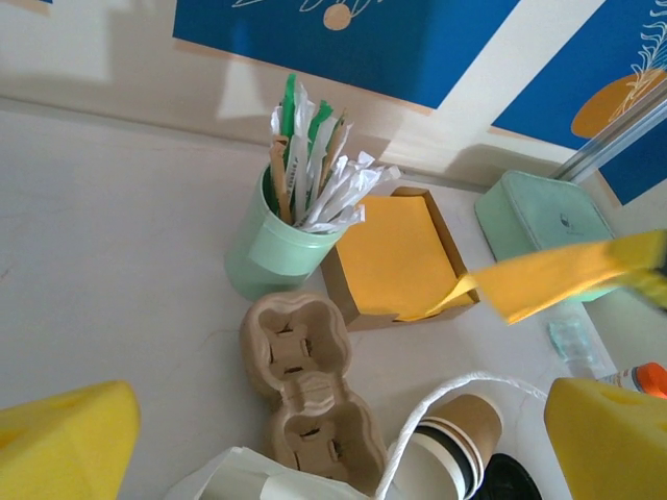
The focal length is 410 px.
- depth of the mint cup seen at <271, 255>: 425 millimeters
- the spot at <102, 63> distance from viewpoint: 517 millimeters
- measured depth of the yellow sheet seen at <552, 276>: 327 millimeters
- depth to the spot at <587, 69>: 668 millimeters
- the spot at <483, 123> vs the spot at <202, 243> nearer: the spot at <202, 243>
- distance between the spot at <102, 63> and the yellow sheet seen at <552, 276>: 570 millimeters
